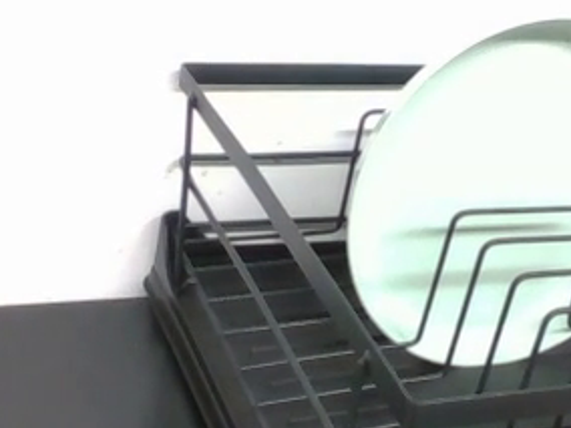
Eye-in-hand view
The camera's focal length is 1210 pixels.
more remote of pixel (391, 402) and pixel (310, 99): Pixel (310, 99).
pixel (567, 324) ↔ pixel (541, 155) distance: 10.0 centimeters.
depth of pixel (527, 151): 63.6 centimeters.
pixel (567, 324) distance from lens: 67.0 centimeters.
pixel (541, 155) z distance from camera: 64.0 centimeters.
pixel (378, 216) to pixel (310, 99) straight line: 11.0 centimeters.
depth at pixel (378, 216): 61.5 centimeters.
